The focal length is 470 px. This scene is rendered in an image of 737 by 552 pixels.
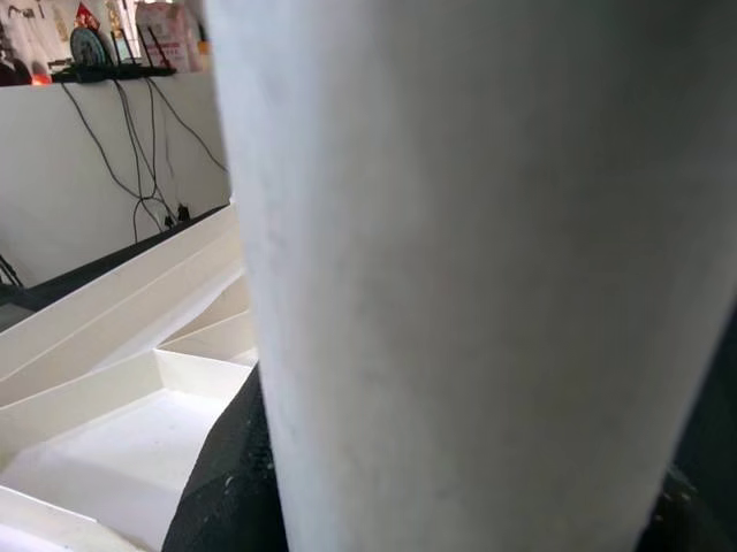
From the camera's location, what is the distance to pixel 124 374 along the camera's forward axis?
257 millimetres

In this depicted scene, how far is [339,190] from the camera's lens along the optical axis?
0.045m

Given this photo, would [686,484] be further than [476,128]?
Yes

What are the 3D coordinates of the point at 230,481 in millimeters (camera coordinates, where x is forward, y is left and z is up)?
(61, 18, -27)

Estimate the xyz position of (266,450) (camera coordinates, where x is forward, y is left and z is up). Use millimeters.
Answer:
(64, 14, -25)

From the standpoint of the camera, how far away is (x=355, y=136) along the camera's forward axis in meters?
0.043

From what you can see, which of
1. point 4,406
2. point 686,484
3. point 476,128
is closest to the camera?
point 476,128

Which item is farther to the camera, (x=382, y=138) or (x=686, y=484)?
(x=686, y=484)

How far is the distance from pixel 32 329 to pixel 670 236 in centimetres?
33.1

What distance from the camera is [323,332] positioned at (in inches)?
2.02

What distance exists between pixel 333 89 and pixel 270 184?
13 millimetres

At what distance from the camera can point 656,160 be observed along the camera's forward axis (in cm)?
4.2

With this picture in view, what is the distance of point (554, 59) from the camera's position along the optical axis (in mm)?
38

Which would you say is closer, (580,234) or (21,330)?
(580,234)

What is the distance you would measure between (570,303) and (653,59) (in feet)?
0.073

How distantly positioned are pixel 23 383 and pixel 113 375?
0.049 m

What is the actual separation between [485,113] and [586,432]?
0.037 metres

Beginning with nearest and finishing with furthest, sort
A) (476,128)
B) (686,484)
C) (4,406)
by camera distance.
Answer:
(476,128), (686,484), (4,406)

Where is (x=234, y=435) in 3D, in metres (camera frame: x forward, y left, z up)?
(0.066, 0.019, -0.023)

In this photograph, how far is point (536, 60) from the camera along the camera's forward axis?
3.8 cm

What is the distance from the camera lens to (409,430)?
52 millimetres

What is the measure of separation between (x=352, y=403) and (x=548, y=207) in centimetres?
2.9

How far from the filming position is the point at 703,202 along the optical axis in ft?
0.147
